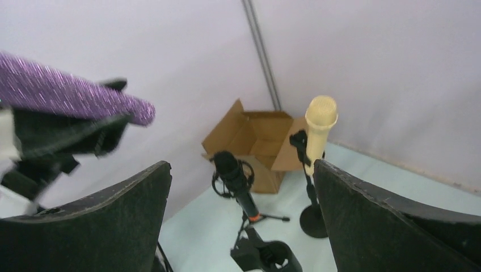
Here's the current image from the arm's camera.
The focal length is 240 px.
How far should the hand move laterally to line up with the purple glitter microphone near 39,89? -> left: 17.8 cm
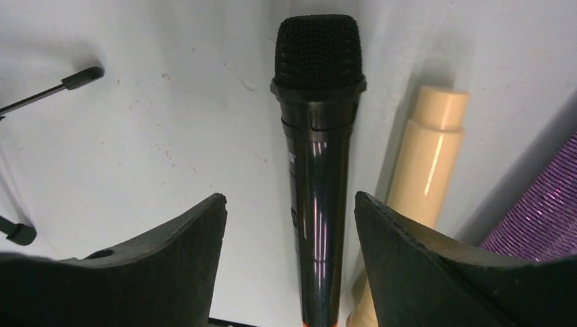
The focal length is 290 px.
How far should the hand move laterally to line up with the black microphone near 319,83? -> right: 1.4 cm
